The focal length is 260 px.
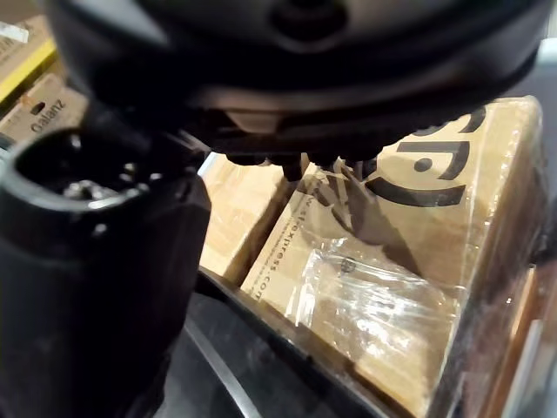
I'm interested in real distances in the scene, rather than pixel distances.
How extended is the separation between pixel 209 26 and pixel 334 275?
117mm

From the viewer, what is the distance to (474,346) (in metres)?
0.107

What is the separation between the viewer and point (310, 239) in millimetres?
155

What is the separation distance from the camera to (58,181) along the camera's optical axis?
0.147ft

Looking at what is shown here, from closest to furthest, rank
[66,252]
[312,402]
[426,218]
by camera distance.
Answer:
[66,252] → [312,402] → [426,218]

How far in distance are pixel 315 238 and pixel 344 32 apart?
11.7 cm

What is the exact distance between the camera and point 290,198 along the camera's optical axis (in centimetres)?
18.9

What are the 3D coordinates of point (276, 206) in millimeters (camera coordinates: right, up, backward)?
(-5, 7, -193)

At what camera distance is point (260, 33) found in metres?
0.044

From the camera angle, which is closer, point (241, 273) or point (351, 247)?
point (351, 247)

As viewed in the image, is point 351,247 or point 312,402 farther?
point 351,247

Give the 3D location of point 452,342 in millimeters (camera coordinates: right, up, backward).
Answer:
(62, -46, -97)

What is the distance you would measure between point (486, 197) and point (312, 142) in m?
0.091

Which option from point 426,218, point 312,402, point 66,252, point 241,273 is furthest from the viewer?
point 241,273

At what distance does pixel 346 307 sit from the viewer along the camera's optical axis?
0.403ft

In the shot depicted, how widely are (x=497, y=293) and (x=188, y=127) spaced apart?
138mm

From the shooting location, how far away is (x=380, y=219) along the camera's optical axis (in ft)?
0.441

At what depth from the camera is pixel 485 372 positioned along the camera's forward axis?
0.117m

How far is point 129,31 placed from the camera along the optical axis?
0.140ft

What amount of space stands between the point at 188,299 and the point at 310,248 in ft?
0.318

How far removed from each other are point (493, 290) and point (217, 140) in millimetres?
125

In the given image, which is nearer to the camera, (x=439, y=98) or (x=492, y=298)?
(x=439, y=98)

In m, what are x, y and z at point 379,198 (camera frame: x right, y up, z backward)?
(0.052, 0.010, -0.141)
